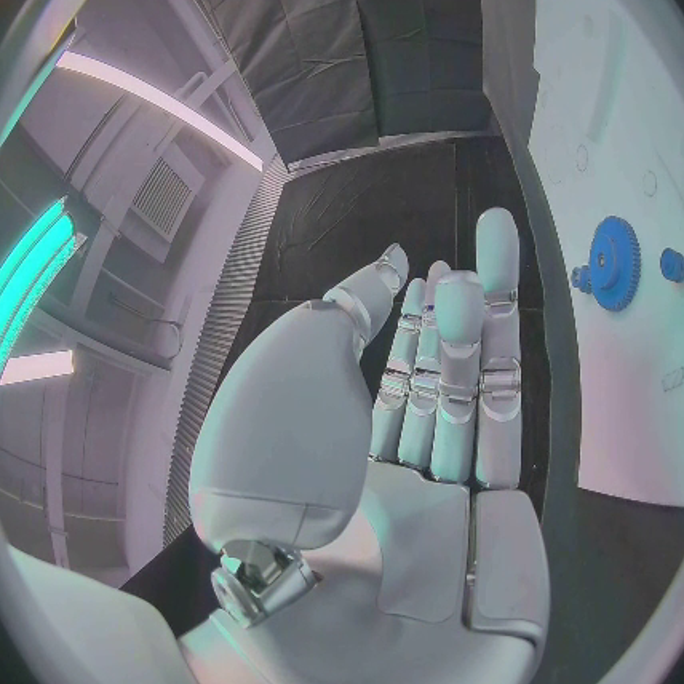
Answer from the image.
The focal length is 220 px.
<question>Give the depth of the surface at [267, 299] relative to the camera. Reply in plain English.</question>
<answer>Relative to the camera, the surface at [267, 299] sits at a depth of 111 centimetres.</answer>
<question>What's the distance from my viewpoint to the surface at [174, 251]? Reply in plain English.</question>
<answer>The camera sees the surface at [174, 251] at a depth of 166 centimetres.</answer>
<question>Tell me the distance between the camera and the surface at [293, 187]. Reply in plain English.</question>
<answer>The estimated depth of the surface at [293, 187] from the camera is 135 centimetres.</answer>
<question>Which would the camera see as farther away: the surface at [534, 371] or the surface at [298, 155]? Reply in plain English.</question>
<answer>Measured from the camera, the farther of the surface at [534, 371] and the surface at [298, 155] is the surface at [298, 155].</answer>
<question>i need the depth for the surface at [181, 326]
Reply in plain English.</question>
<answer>The surface at [181, 326] sits 143 centimetres from the camera.</answer>
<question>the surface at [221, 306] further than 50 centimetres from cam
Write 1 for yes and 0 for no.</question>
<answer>1</answer>
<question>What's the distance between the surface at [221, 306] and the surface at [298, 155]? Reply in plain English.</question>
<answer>The surface at [221, 306] and the surface at [298, 155] are 94 centimetres apart.</answer>
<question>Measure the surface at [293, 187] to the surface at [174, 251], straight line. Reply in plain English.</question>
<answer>From the surface at [293, 187] to the surface at [174, 251] it is 130 centimetres.</answer>
